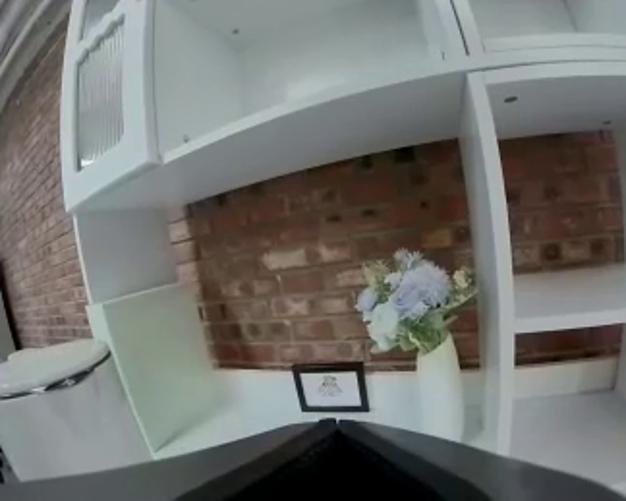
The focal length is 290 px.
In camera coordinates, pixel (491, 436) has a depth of 12.1 inches.
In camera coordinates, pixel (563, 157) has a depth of 17.6 inches.
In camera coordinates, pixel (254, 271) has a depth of 29.2 inches.
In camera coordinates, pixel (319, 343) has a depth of 27.2 inches.
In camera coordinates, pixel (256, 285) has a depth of 29.3 inches.
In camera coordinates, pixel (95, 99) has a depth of 17.9 inches.
